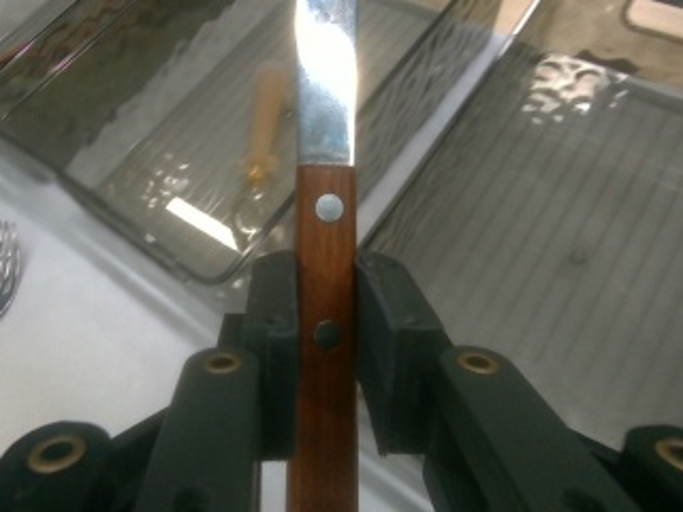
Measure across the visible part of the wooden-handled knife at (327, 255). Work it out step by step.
Actual span ≈ 1.0 cm
Edges: (298, 255), (354, 256)
Span in the image = √((354 - 298)² + (256 - 255)²) = 56 px
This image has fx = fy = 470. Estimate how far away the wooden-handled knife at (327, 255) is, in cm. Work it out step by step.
Depth = focal length × actual span / span in the image = 470 × 1.0 / 56 = 8.4 cm
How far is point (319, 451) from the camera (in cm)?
8.6
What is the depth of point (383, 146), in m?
0.24
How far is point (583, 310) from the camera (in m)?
0.22
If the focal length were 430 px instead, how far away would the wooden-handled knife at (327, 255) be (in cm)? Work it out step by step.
Depth = focal length × actual span / span in the image = 430 × 1.0 / 56 = 7.7 cm
